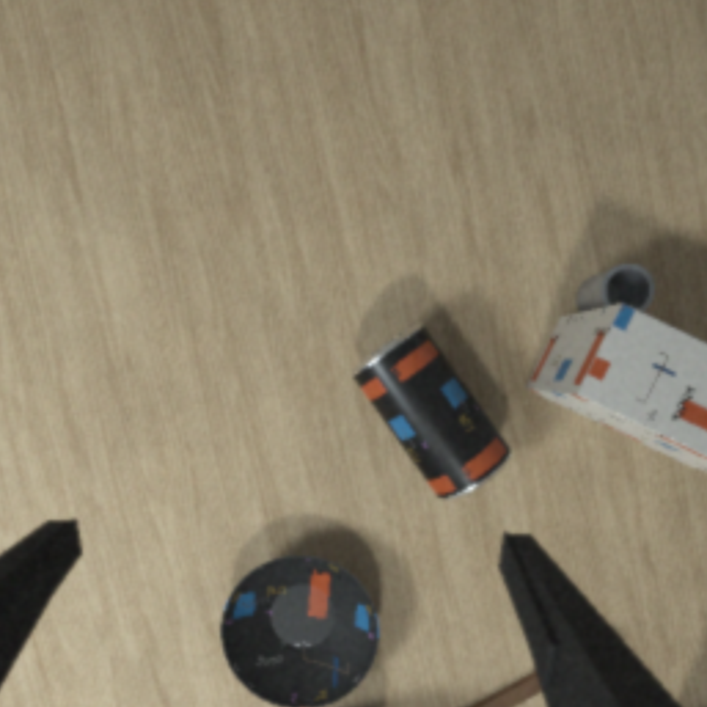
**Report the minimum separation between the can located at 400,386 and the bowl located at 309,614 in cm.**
9 cm

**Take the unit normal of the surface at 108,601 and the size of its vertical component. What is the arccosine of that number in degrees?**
0°

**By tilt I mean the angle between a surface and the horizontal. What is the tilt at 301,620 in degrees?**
0°

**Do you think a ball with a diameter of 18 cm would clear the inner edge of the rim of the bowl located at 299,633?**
no

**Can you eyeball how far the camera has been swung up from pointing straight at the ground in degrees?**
1°

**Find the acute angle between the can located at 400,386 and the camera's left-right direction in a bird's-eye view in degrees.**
55°

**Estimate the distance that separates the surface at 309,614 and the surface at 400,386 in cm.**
21 cm

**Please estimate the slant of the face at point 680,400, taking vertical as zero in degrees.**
90°

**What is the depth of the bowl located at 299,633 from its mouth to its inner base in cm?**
3 cm

